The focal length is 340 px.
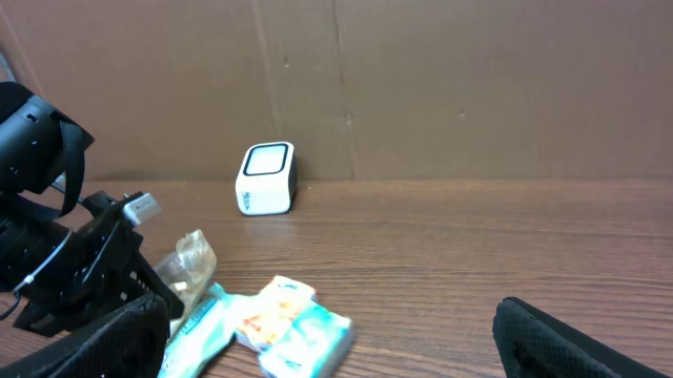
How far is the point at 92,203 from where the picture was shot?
12.95 inches

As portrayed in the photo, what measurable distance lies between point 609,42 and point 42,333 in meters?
0.718

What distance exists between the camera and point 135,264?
31.3 cm

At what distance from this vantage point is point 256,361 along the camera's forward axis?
308mm

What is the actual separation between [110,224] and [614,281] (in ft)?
1.592

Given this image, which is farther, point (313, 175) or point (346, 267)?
point (313, 175)

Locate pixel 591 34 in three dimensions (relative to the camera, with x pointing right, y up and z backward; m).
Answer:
(0.357, 0.213, -0.467)

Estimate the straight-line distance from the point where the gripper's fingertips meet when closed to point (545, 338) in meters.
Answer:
0.051

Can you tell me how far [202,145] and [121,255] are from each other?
1.603 feet

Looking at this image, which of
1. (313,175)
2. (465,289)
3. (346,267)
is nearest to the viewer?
(465,289)

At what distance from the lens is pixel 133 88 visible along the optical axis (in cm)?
73.1

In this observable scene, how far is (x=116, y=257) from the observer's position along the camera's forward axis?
0.283 metres

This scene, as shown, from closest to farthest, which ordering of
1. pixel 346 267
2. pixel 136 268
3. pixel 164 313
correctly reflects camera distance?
pixel 164 313 → pixel 136 268 → pixel 346 267

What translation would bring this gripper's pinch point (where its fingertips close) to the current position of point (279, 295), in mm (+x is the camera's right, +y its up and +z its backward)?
(-55, -75, -253)

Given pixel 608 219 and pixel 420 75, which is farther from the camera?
pixel 420 75

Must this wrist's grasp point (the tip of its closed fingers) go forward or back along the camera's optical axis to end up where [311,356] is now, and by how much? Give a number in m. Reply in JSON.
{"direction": "forward", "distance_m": 0.177}

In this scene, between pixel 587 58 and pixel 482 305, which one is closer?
pixel 482 305

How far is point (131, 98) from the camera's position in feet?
2.439

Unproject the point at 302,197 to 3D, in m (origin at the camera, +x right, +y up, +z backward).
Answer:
(-0.056, -0.019, -0.617)

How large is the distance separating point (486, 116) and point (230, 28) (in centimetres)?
46.7

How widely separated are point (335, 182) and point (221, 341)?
0.399 meters

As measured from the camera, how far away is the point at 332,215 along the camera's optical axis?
54.0cm

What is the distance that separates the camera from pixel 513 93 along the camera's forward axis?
1.726 feet

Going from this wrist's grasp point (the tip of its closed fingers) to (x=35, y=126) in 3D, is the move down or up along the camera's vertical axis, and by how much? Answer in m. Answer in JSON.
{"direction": "up", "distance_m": 0.078}

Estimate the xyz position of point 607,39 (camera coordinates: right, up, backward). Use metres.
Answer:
(0.377, 0.205, -0.466)

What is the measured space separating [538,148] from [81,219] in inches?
31.71

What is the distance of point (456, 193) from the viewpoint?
555 millimetres
